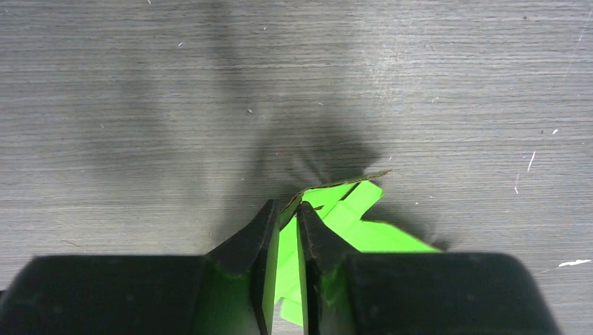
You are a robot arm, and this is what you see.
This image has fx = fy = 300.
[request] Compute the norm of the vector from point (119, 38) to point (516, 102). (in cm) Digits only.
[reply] 24.3
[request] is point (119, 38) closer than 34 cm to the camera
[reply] Yes.
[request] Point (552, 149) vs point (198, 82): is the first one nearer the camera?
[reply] No.
